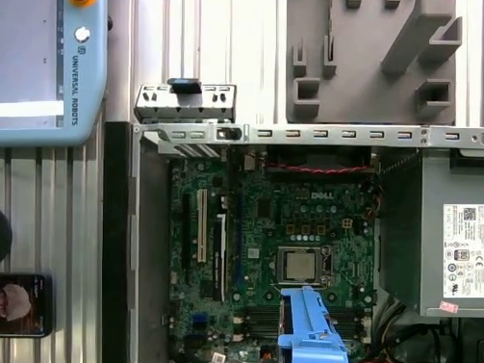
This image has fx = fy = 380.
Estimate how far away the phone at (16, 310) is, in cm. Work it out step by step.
Physical size ≈ 7.8 cm
Edge pixels: (16, 273), (16, 337)
Size in pixels = 337 - 273 = 64 px
Depth = focal length × physical size / size in pixels = 380 × 7.8 / 64 = 46.3 cm
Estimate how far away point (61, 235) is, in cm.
47.4
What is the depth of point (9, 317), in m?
0.462
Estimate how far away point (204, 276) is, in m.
0.455
